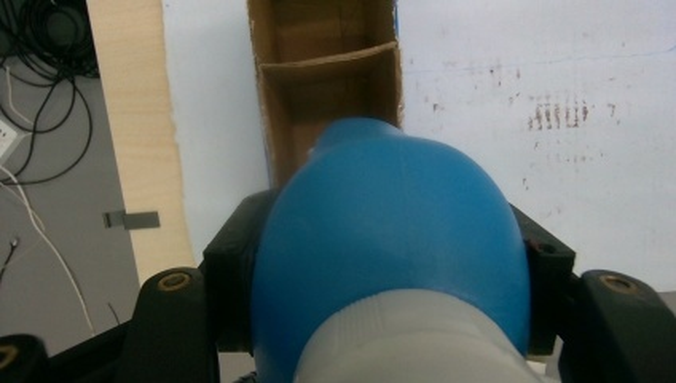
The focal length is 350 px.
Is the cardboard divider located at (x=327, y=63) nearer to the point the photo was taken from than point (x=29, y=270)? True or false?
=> True
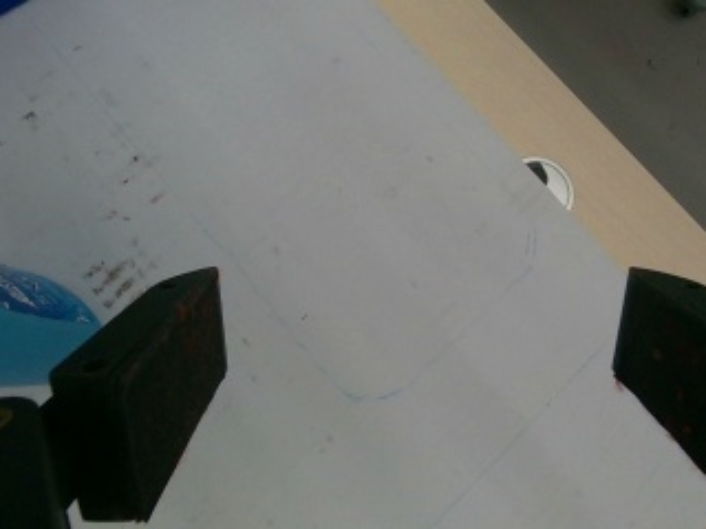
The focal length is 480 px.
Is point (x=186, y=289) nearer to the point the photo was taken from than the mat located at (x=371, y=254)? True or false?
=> True
